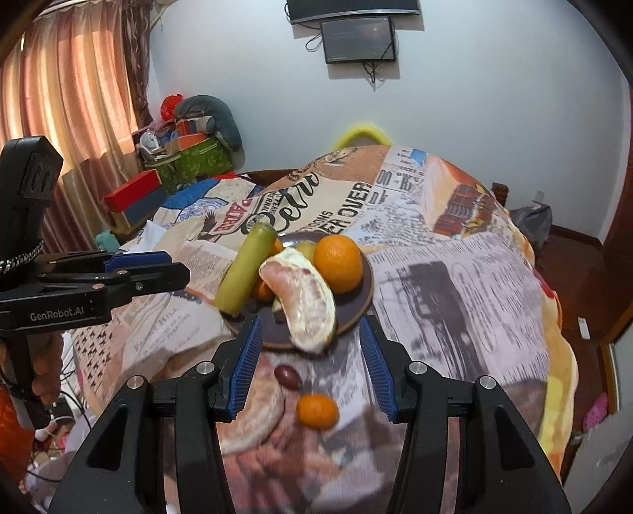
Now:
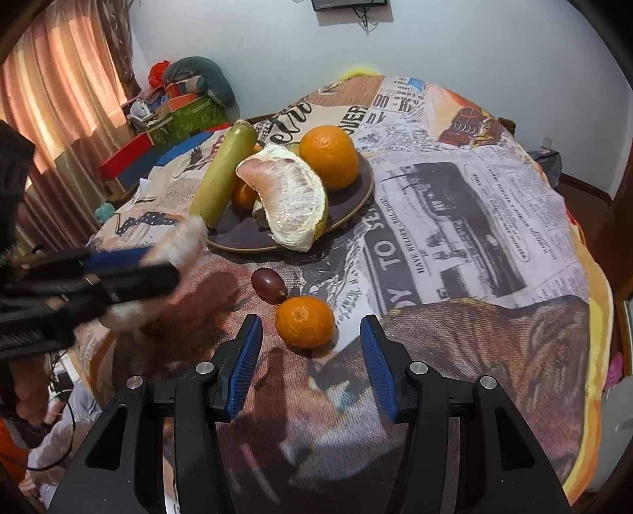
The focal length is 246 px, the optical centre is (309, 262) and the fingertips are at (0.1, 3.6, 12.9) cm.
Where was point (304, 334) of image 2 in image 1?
[318, 421]
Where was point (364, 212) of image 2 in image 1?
[364, 315]
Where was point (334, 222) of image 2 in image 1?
[340, 327]
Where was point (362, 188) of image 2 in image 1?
[363, 292]
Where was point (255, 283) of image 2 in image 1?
[277, 374]
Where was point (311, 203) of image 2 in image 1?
[324, 315]
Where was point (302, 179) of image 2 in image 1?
[316, 291]
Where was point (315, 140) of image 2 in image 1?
[329, 254]
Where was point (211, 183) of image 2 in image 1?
[236, 280]
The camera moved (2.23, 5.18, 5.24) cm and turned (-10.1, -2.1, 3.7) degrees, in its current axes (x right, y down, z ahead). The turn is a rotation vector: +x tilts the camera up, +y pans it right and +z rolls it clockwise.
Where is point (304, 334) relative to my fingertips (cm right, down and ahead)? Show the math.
Same point in image 1: (318, 421)
Lens distortion: too large to triangulate
Estimated depth ~ 12.3 cm
Right of the camera = (x - centre x) * depth / focal length = (304 - 309) * 12.3 / 246 = -0.2 cm
Down from the camera = (y - centre y) * depth / focal length = (334 - 262) * 12.3 / 246 = 3.6 cm
Offset = (right, down, depth) - fingertips = (-0.2, 3.6, 12.3) - (0.1, 3.6, 12.9) = (-0.3, 0.0, -0.6) cm
Between the fingers? yes
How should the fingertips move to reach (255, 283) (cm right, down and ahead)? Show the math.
Same point in image 1: (277, 374)
Lens distortion: too large to triangulate
Estimated depth ~ 16.9 cm
Right of the camera = (x - centre x) * depth / focal length = (255 - 309) * 16.9 / 246 = -3.7 cm
Down from the camera = (y - centre y) * depth / focal length = (283 - 262) * 16.9 / 246 = 1.4 cm
Offset = (right, down, depth) - fingertips = (-3.7, 1.4, 16.9) - (0.1, 3.6, 12.9) = (-3.8, -2.2, 4.0) cm
Between the fingers? no
